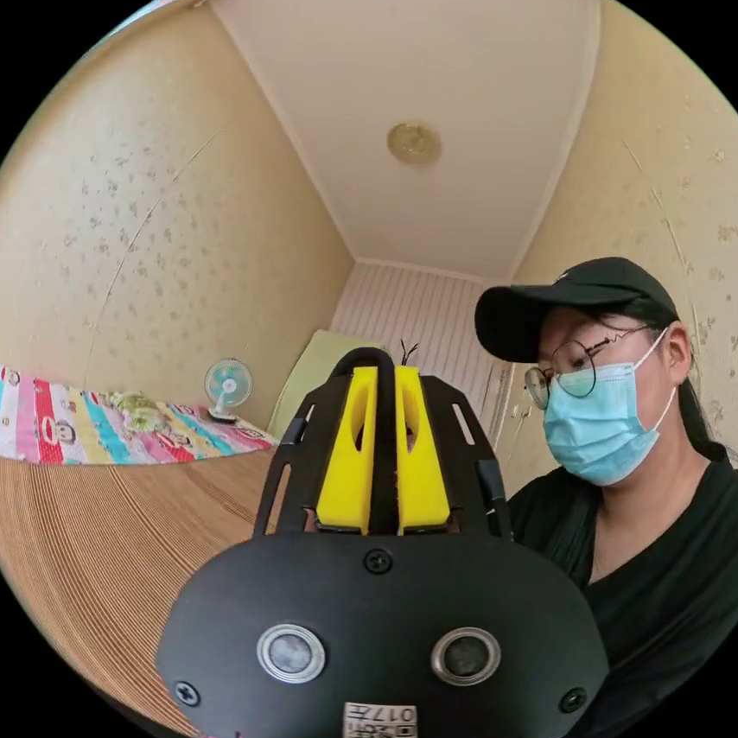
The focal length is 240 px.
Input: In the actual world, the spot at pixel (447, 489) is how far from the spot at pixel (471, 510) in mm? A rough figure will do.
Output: ~10 millimetres
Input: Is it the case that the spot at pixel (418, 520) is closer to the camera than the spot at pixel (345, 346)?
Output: yes
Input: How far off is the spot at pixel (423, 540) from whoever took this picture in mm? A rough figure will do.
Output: ~48 millimetres
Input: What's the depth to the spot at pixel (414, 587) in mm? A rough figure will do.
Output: ~39 millimetres
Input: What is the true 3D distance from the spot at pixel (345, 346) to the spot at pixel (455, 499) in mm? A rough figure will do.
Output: ~2498 millimetres
